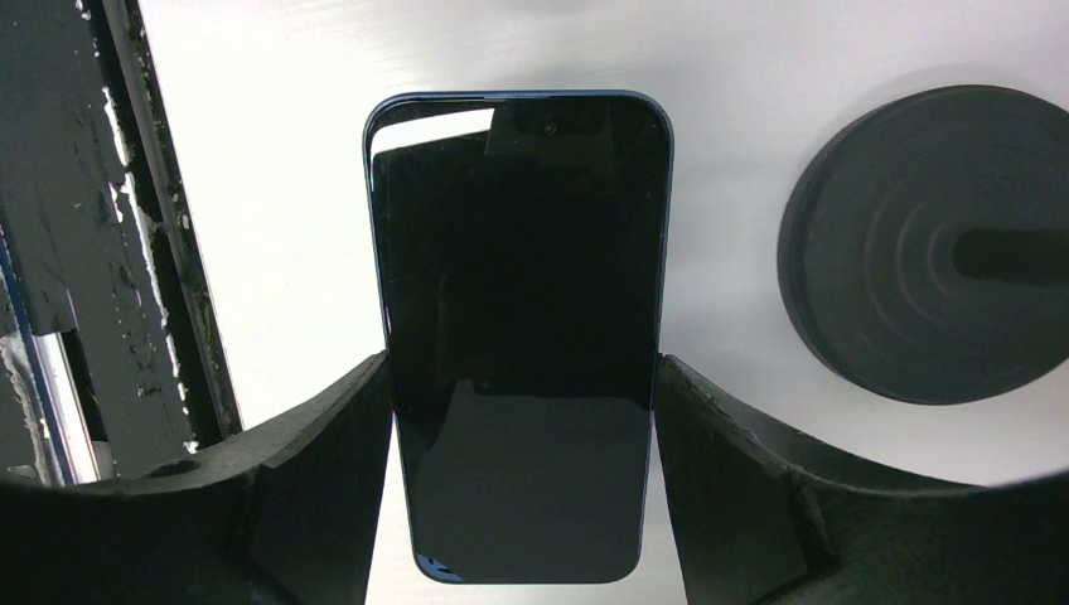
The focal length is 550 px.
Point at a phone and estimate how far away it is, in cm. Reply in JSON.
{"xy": [521, 177], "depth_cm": 12.5}
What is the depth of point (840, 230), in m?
0.19
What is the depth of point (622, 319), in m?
0.14
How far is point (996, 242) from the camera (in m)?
0.17
